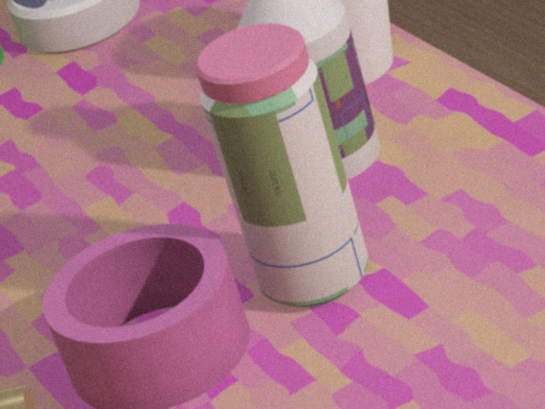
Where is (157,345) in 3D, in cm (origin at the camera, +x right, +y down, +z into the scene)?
(-5.7, 7.1, 90.6)

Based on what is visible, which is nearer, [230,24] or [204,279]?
[204,279]

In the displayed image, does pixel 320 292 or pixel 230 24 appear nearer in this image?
pixel 320 292

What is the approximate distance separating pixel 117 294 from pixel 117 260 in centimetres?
2.1

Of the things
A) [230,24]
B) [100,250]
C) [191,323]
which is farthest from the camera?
[230,24]

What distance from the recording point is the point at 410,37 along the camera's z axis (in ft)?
3.88

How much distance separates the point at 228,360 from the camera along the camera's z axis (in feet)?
3.07

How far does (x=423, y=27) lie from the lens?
2.86m

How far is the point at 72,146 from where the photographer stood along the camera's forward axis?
117.4cm

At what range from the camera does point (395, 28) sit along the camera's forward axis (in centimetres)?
119.7

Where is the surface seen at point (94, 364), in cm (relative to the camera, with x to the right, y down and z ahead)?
(-9.1, 8.1, 91.7)

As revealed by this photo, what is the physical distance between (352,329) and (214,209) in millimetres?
161

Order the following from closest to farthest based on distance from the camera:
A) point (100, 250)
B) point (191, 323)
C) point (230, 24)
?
point (191, 323) < point (100, 250) < point (230, 24)

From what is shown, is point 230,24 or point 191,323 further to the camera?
point 230,24

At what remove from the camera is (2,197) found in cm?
114.4

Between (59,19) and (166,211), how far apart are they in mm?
245

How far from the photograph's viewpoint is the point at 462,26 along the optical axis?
9.282 feet

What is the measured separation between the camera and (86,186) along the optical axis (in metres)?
1.13

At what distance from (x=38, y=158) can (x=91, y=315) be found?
0.730ft

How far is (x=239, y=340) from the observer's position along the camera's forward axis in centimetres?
94.4

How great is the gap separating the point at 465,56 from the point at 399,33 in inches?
62.21

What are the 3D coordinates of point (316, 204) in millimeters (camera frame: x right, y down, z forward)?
(23, 0, 929)

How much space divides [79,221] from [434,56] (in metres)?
0.25
